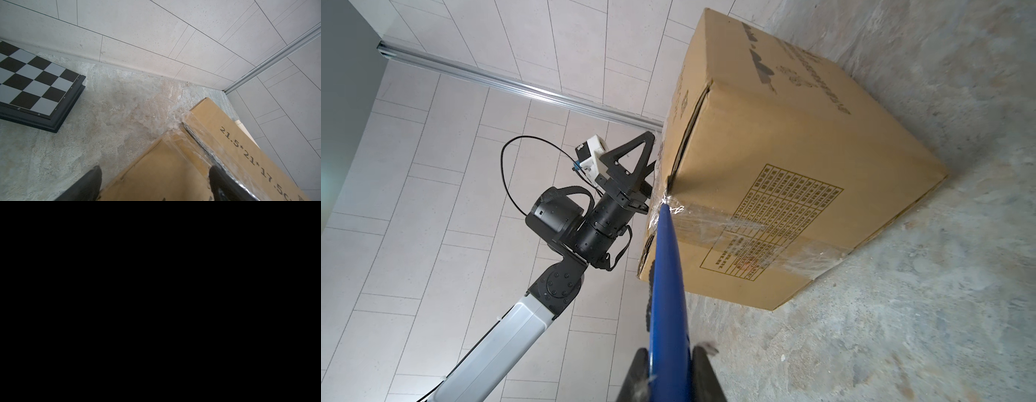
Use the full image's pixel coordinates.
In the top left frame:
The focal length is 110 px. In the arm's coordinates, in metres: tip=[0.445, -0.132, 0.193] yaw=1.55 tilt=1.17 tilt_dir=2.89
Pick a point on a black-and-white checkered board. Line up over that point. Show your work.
Black-and-white checkered board: at (34, 83)
Spot straight below the gripper: (111, 187)
Gap right in the image ≈ -0.183 m
Gap up in the image ≈ 0.148 m
Image right, in the arm's axes = (cos(yaw), sin(yaw)) = (cos(1.55), sin(1.55)) = (0.021, 1.000)
Image up, in the arm's axes = (-sin(yaw), cos(yaw)) = (-1.000, 0.021)
Move = gap right × image right + gap up × image up = -0.183 × (0.021, 1.000) + 0.148 × (-1.000, 0.021) = (-0.152, -0.180) m
Goal = tip + move = (0.445, -0.132) + (-0.152, -0.180) = (0.293, -0.312) m
Distance to move = √((-0.152)² + (-0.180)²) = 0.236 m
Lined up before moving (within 0.02 m)? 0.236 ≥ 0.02, so no
